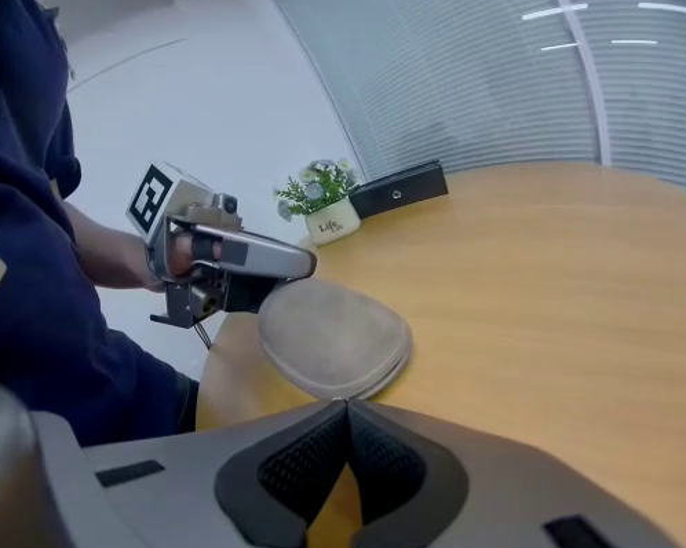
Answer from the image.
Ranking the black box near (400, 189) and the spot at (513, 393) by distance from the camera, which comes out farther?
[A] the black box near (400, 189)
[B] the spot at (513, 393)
A
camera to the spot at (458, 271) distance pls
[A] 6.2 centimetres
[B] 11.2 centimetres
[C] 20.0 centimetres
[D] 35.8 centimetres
C
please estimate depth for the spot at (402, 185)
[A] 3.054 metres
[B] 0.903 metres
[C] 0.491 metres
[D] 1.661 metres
C
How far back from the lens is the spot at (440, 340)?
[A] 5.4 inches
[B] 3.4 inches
A
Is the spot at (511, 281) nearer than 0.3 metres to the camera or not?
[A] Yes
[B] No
A
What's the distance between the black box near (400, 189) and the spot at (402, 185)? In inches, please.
0.5 inches
